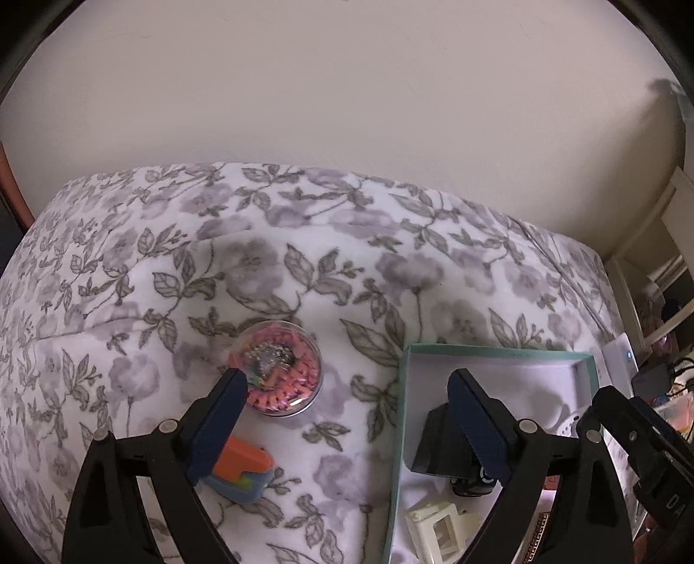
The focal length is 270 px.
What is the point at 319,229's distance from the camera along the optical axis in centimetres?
27.7

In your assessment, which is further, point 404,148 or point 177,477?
point 404,148

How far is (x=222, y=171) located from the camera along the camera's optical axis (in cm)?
33.5

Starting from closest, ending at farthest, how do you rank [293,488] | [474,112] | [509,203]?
[293,488] → [474,112] → [509,203]

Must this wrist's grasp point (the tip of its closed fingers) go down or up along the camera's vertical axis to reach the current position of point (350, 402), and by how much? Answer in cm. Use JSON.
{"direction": "down", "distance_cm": 4.5}

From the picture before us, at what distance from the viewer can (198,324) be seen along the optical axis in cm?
21.4

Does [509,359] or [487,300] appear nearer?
[509,359]

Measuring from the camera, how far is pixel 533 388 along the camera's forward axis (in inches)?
7.98

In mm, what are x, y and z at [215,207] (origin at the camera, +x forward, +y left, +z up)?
(294, 164, 115)

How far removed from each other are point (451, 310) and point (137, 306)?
0.32 m

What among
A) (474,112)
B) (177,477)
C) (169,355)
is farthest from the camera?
(474,112)

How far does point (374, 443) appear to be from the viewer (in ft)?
0.59

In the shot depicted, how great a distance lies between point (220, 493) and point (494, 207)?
483 mm

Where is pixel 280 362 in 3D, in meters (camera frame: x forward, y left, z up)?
(0.183, 0.047, -0.045)

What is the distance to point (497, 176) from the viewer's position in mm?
317

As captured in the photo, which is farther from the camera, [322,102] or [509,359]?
[322,102]

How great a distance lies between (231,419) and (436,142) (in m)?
0.37

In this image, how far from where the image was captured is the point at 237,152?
1.130ft

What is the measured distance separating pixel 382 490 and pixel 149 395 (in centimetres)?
20.6

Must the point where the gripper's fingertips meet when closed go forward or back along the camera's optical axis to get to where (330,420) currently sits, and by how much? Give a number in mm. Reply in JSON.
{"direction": "forward", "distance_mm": 56}

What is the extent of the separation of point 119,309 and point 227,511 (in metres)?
0.23

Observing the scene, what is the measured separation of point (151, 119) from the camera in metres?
0.29

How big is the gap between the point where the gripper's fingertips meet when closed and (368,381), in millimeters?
82

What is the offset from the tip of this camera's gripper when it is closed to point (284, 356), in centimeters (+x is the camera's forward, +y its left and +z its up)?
(5.4, 4.4, -0.7)

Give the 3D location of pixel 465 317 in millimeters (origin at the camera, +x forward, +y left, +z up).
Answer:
(241, -116, -18)

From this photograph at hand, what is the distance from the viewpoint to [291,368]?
182 millimetres

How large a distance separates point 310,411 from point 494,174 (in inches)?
15.06
